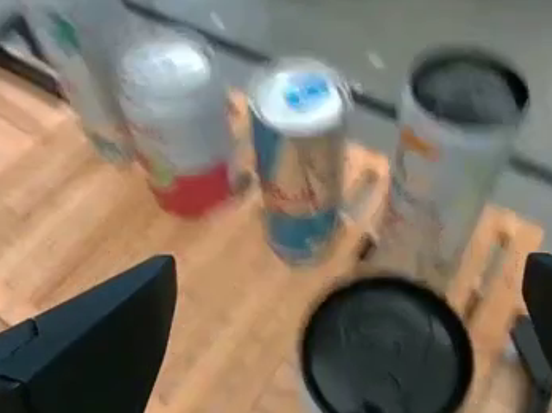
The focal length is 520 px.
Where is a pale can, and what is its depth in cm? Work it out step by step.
Pixel: (465, 96)
Edges: (397, 144), (494, 185)
Size in the image = √((494 − 397)² + (185 − 144)²) = 105 px
True size ≈ 5.0 cm
Distance from the camera = focal length × true size / size in the image = 520 × 5.0 / 105 = 24.8 cm
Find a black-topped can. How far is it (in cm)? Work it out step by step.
Pixel: (387, 356)
Edges: (301, 370), (473, 370)
Size in the image = 473 − 301 = 172 px
True size ≈ 5.3 cm
Distance from the camera = focal length × true size / size in the image = 520 × 5.3 / 172 = 16.0 cm
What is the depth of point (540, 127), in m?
1.85
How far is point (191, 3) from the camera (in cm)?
229.9
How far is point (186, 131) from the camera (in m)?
0.30
